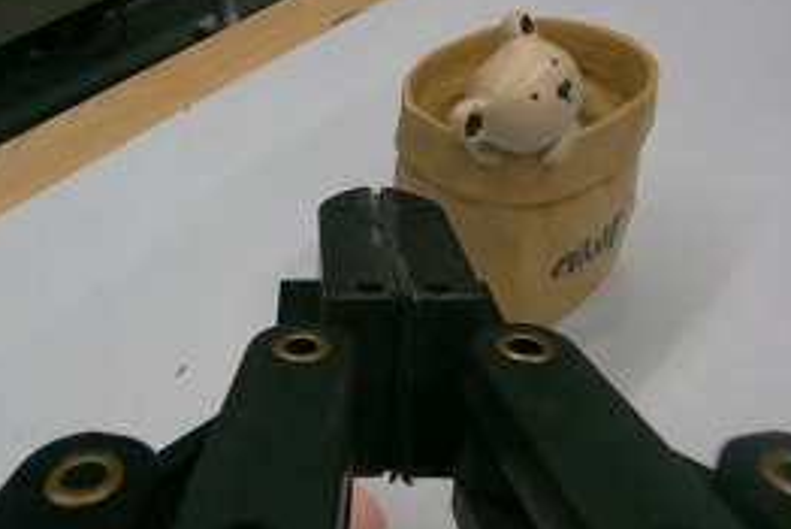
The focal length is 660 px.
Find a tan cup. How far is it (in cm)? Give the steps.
Location: (538, 219)
Opposite edges: (395, 137), (631, 190)
Size in the image = √((631 - 395)² + (190 - 137)²) = 242 px
True size ≈ 7.3 cm
Depth = focal length × true size / size in the image = 660 × 7.3 / 242 = 19.9 cm
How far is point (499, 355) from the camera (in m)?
0.08
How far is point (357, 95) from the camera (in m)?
0.34
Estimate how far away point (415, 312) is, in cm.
8.2
